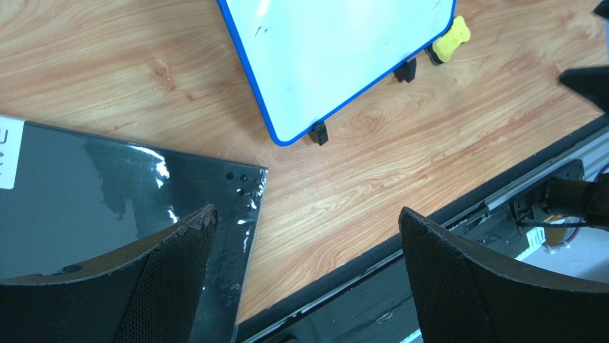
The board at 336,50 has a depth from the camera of 29.9 centimetres.
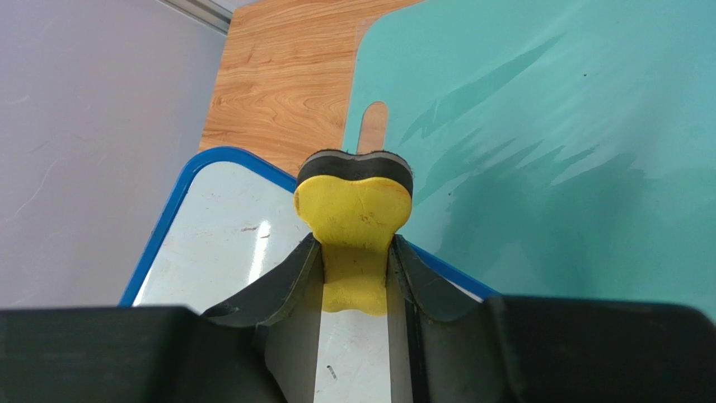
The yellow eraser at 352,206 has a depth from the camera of 11.5 centimetres.
